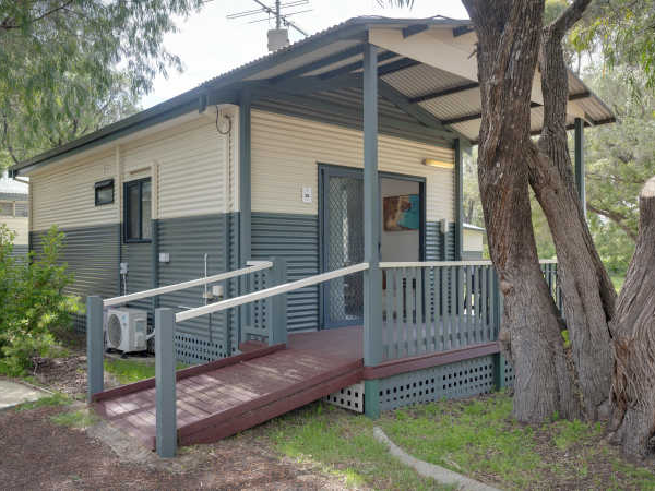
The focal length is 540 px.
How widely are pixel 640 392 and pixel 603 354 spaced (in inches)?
27.7

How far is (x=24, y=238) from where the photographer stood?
2058 cm

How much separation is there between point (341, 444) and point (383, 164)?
4.29 metres

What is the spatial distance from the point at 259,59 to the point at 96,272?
18.3ft

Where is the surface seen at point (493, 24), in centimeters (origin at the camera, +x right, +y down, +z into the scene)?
(122, -161, 393)

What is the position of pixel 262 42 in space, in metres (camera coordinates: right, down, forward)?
(-1.04, -3.28, 8.79)

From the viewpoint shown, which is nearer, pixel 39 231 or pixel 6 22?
pixel 6 22

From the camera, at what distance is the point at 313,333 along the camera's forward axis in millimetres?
6322

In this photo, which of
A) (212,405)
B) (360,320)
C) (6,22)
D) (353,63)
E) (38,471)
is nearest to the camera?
(38,471)

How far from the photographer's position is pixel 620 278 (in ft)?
105

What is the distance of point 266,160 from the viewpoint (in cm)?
624

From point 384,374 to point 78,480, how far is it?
244 cm

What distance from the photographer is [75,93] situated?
10391 mm

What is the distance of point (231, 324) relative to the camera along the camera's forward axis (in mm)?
6196

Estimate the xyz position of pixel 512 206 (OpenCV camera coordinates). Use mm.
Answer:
(1408, -295, 4084)

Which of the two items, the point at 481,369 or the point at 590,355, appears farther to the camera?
the point at 481,369

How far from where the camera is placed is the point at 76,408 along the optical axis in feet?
15.8

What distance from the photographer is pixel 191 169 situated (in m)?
6.84

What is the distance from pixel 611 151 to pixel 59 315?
15845 millimetres

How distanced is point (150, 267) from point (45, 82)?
347cm

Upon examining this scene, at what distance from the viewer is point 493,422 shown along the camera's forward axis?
4437mm

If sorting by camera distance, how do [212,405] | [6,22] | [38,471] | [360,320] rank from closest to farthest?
1. [38,471]
2. [212,405]
3. [360,320]
4. [6,22]
